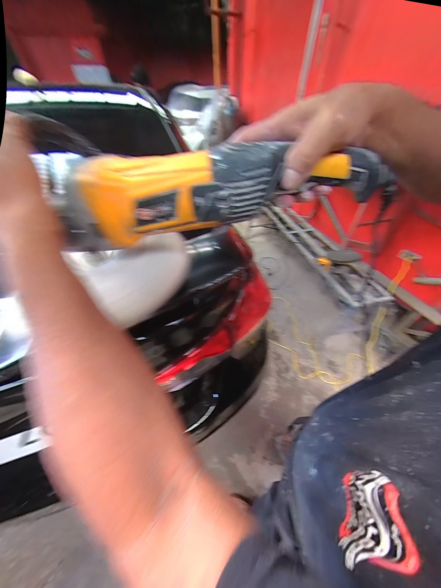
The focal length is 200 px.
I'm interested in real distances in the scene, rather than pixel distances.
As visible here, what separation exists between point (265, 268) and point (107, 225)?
2069mm

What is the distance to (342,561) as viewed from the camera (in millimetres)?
154

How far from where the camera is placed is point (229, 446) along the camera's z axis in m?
1.10

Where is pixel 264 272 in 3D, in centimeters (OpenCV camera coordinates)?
(45.8, -22.4, 209.2)

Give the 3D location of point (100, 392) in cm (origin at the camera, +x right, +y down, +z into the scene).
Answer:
(-7.6, 6.3, 12.9)

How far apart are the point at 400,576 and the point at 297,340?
5.080 feet

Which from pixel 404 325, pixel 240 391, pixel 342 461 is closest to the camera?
pixel 342 461

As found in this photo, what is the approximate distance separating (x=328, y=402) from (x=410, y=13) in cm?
47.1

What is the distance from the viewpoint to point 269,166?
19.3cm

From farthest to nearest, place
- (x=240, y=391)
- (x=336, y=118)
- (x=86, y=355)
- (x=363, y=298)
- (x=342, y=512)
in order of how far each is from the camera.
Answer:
(x=363, y=298) > (x=240, y=391) > (x=342, y=512) > (x=336, y=118) > (x=86, y=355)

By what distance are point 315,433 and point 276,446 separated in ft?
3.14

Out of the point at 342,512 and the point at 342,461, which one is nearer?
the point at 342,512

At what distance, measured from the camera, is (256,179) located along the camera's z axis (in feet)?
0.64

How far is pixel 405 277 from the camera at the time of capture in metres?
1.55

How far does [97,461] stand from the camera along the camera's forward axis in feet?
0.39

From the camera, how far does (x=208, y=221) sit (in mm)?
224

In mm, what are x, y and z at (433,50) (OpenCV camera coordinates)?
(257, -294, 245)

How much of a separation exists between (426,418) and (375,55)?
1.172 ft

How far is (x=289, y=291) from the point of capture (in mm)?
1991

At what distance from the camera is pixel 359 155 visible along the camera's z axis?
0.20 metres

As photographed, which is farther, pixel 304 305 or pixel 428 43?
pixel 304 305

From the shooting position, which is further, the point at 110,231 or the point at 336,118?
the point at 110,231

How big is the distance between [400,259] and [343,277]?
841 mm
